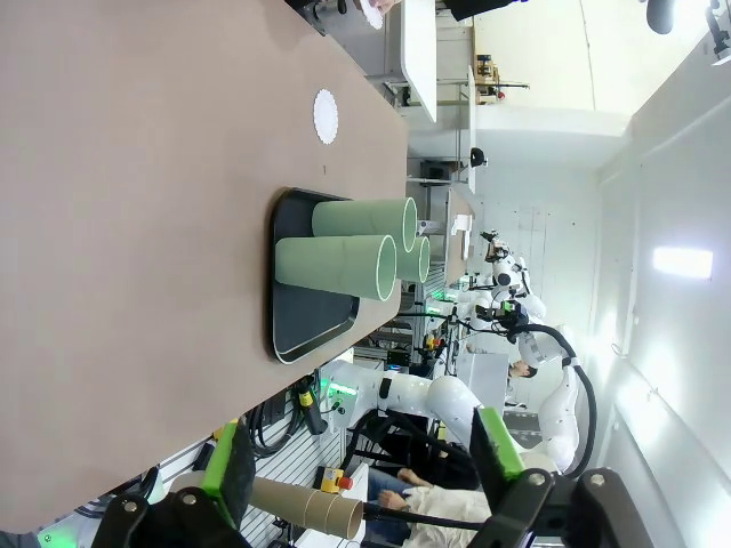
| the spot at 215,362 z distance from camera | 0.47 meters. |
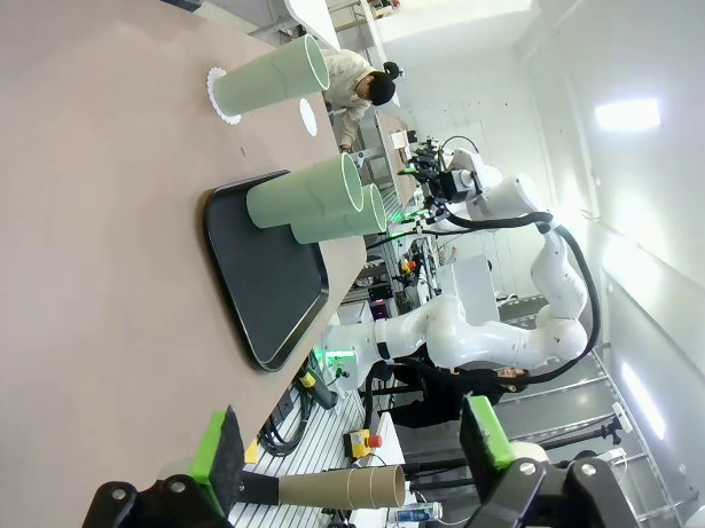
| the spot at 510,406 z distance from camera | 3.83 meters. |
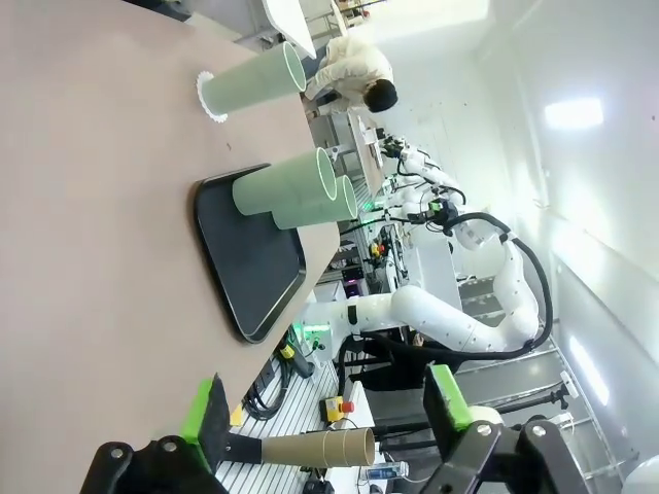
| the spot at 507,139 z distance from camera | 4.44 meters. |
